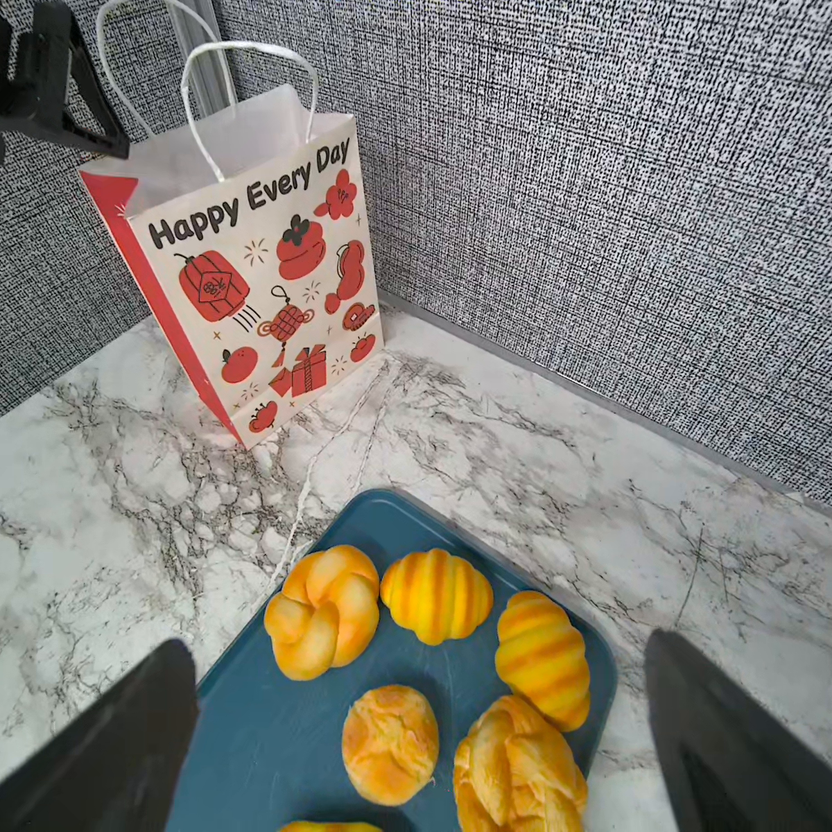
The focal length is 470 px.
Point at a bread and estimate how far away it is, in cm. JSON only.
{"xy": [391, 735], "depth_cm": 31.9}
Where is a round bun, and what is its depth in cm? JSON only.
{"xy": [322, 616], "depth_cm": 37.1}
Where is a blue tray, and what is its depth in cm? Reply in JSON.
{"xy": [262, 775], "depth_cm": 33.9}
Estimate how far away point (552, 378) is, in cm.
58.5
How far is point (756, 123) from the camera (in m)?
0.350
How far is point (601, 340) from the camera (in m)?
0.536
